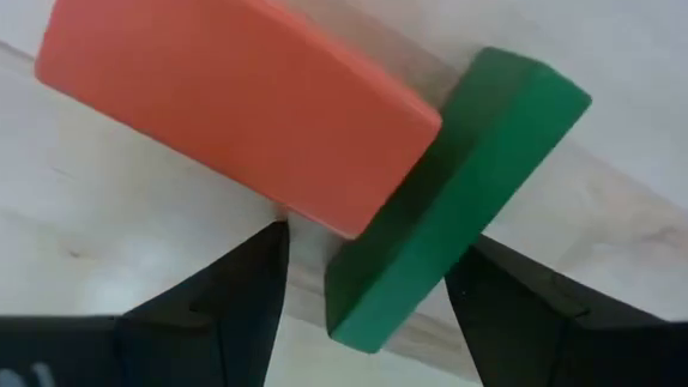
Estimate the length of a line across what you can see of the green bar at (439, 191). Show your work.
True size ~ 7.5 cm
Endpoints: (327, 326), (545, 65)
Apparent size = sqrt((545 - 327)**2 + (326 - 65)**2) = 340 px
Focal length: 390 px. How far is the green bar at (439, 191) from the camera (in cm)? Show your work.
Depth = focal length * true size / apparent size = 390 * 7.5 / 340 = 8.6 cm
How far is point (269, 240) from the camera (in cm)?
9.0
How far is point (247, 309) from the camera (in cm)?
7.1
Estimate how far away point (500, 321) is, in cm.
7.6
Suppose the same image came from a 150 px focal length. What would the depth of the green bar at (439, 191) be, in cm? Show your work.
Depth = focal length * true size / apparent size = 150 * 7.5 / 340 = 3.3 cm
